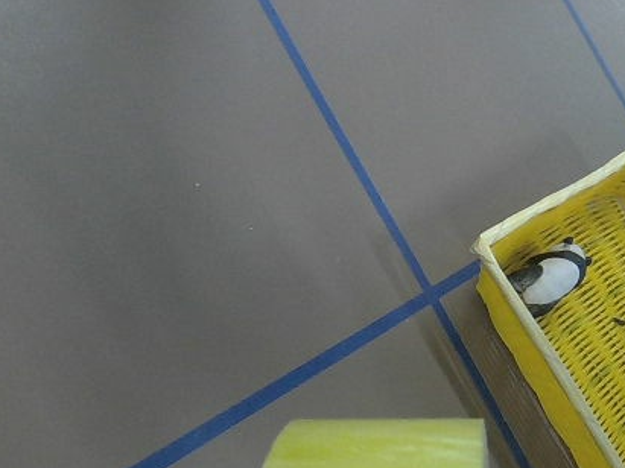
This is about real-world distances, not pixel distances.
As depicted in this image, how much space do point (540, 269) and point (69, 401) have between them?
35.5cm

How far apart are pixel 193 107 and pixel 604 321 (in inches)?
15.38

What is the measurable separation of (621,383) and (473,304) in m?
0.163

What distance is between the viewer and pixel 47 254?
1.247 feet

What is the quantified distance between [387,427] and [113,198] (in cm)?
28.9

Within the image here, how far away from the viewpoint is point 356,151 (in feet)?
1.748

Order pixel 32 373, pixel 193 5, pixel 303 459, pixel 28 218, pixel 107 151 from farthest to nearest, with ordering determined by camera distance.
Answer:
pixel 193 5 → pixel 107 151 → pixel 28 218 → pixel 32 373 → pixel 303 459

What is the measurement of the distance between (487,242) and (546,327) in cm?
12.6

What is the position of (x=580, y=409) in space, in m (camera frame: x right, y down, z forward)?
(0.178, 0.117, 0.466)

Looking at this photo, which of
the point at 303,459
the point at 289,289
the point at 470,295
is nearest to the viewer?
the point at 303,459

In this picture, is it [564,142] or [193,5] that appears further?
[564,142]

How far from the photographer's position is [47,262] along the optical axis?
37.8 cm

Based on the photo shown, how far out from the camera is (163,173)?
437 millimetres

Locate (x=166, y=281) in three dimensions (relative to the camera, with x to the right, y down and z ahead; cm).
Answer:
(-8.5, 2.8, 41.1)

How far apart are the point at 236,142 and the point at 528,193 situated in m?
0.284

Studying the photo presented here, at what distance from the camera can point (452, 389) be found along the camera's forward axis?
0.495m

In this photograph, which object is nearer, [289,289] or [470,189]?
[289,289]

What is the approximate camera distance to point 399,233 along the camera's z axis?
525mm

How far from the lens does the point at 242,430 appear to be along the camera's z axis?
1.314 feet

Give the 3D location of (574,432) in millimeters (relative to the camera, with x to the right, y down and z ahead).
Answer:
(189, 143, 504)

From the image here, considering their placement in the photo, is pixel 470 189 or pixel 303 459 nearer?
pixel 303 459

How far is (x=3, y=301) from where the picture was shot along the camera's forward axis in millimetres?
359

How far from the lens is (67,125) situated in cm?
41.5
